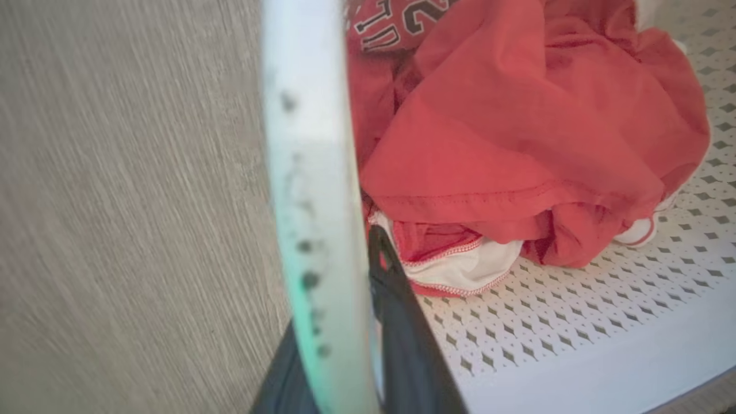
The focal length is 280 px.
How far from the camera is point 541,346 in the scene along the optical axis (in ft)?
0.486

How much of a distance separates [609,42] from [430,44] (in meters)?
0.112

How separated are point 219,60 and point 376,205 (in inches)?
5.33

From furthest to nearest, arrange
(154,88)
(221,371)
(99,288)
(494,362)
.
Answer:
(221,371)
(99,288)
(154,88)
(494,362)

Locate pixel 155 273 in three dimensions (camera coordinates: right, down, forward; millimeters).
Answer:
(-151, 55, 198)

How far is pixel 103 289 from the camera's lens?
0.194 meters

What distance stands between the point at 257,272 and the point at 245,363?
87 mm

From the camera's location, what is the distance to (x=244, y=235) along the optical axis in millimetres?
207

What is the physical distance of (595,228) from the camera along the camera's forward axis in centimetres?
17.1

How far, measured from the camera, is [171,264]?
19.9 centimetres

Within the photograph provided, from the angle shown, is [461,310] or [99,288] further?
[99,288]

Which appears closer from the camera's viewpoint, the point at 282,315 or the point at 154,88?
the point at 154,88

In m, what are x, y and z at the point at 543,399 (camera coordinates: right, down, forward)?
(0.082, 0.094, 0.125)

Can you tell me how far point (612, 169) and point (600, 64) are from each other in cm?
5.8

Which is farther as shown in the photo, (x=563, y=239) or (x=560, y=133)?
(x=563, y=239)

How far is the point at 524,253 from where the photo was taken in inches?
7.81

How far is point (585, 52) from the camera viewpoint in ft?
0.473

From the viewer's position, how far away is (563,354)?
143mm

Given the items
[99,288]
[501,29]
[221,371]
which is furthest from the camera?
[221,371]

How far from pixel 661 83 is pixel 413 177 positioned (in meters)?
0.168

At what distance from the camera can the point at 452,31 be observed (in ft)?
0.408

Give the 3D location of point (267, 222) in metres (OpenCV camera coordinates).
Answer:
(-0.074, 0.019, 0.208)

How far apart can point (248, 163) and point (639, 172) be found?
22.9 cm
